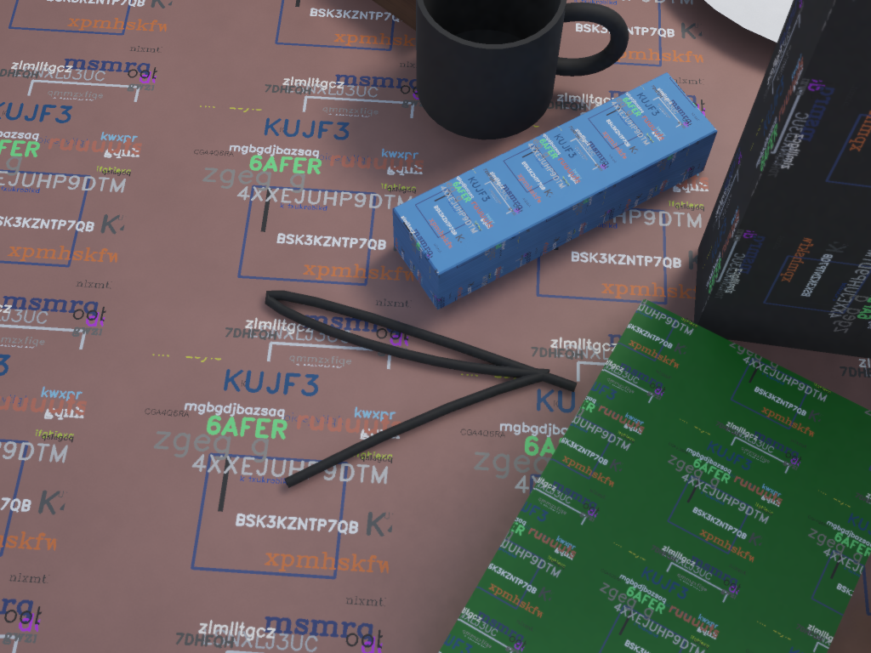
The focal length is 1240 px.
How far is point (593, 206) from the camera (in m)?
0.647
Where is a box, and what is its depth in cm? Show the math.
Position in the image: (551, 190)
Edge pixels: (407, 263), (699, 110)
Apparent size = √((699 - 407)² + (263 - 110)²) = 330 px
True size ≈ 17.6 cm
Depth = focal length · true size / apparent size = 1240 · 17.6 / 330 = 66.1 cm
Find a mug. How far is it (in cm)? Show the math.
Position in the image: (504, 73)
Edge pixels: (416, 69), (604, 69)
Apparent size = 604 - 416 = 188 px
True size ≈ 10.5 cm
Depth = focal length · true size / apparent size = 1240 · 10.5 / 188 = 69.3 cm
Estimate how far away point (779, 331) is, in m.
0.625
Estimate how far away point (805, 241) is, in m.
0.551
